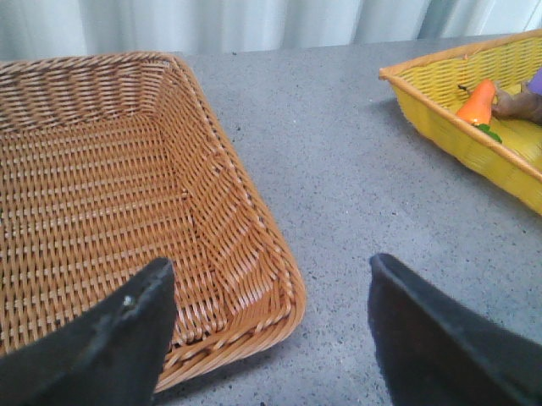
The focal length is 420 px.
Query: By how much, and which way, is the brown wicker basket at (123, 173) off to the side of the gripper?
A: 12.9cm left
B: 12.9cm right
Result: A
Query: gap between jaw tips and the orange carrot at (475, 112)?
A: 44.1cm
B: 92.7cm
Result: A
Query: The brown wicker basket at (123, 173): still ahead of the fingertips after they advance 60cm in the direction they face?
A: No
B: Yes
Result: A
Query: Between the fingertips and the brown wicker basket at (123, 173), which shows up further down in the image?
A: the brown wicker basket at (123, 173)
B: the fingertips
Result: B
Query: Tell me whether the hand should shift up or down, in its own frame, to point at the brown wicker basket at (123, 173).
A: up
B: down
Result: B
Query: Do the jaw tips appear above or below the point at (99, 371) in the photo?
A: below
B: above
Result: B
